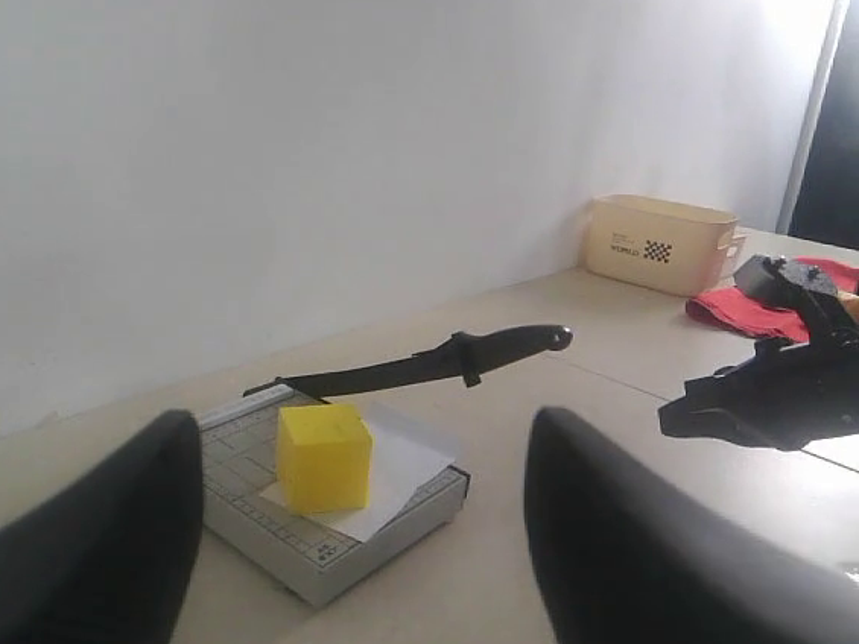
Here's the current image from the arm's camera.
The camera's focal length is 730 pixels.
how wide would u say the yellow cube at x=323, y=454 is
Measure in centimetres.
7.4 centimetres
From where this photo was taken, how far away is the paper at x=411, y=453? Measure in centimetres.
65.8 centimetres
Please report the distance between the lens and the yellow cube at x=323, y=454. Measure in centimetres.
54.7 centimetres
